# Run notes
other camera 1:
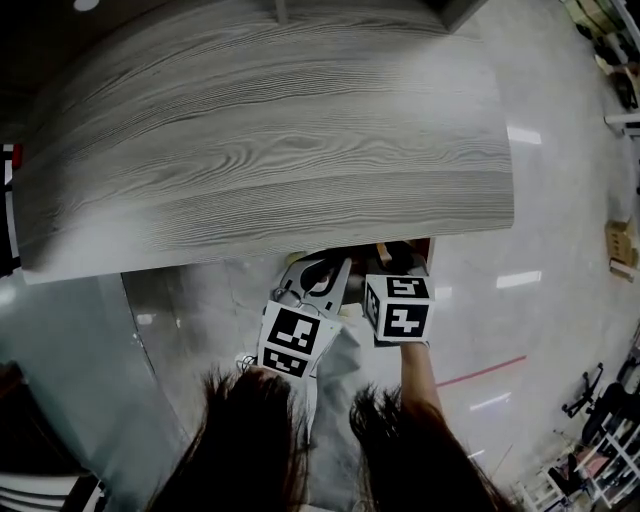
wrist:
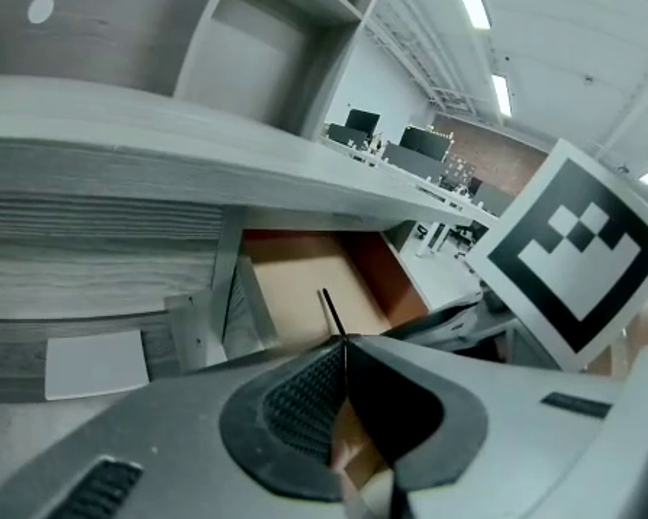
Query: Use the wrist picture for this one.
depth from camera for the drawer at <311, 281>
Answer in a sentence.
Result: The depth at the drawer at <311, 281> is 0.23 meters.
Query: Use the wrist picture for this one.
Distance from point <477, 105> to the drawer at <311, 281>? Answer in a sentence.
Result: From the drawer at <311, 281> to point <477, 105> it is 5.26 meters.
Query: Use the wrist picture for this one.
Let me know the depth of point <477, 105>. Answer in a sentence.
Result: Measured from the camera, point <477, 105> is 3.14 meters away.
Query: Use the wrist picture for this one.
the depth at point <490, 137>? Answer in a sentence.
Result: Along the camera's viewing axis, point <490, 137> is 3.44 meters out.
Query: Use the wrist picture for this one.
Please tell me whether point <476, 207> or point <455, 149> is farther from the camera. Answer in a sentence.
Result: Seen from the camera, of point <476, 207> and point <455, 149> the further one is point <455, 149>.
